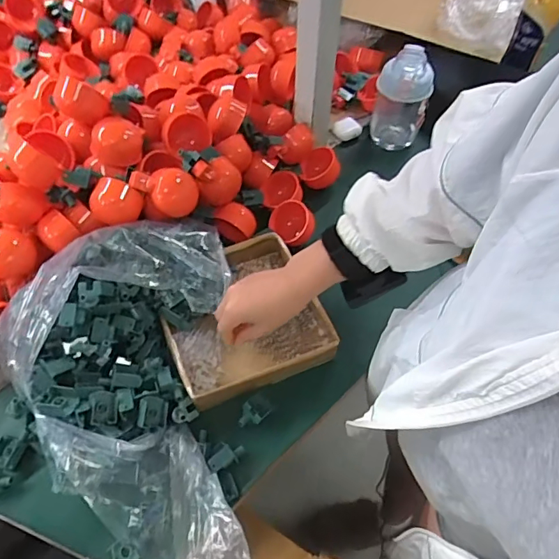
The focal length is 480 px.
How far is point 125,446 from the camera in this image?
1.599 feet

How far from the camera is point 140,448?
1.626ft

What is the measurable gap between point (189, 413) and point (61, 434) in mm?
135

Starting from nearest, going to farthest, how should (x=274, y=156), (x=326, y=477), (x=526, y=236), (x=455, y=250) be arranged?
1. (x=526, y=236)
2. (x=455, y=250)
3. (x=274, y=156)
4. (x=326, y=477)

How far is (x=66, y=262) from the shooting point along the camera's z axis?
0.54 metres

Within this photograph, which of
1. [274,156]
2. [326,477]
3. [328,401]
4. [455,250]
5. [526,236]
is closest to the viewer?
[526,236]

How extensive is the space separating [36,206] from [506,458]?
0.56m

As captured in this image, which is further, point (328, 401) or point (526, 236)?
point (328, 401)

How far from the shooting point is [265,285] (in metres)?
0.52

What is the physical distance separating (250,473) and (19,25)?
2.847 feet

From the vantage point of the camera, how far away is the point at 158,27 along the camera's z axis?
90.3 cm

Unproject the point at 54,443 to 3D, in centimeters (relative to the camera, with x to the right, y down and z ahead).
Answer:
(-23.3, 17.0, 48.8)

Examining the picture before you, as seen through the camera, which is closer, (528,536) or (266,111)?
(528,536)

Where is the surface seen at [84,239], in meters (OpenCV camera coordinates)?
(-0.223, -0.046, 0.554)

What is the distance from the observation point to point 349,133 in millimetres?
841

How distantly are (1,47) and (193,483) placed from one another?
849mm

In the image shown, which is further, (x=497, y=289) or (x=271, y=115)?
(x=271, y=115)

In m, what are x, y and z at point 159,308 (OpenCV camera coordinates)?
(-0.147, 0.036, 0.587)

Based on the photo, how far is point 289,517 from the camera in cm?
118.9

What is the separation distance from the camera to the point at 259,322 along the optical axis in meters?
0.53

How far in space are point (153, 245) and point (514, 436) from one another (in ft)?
1.41

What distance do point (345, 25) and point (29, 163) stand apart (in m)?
0.63

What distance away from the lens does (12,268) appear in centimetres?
58.6
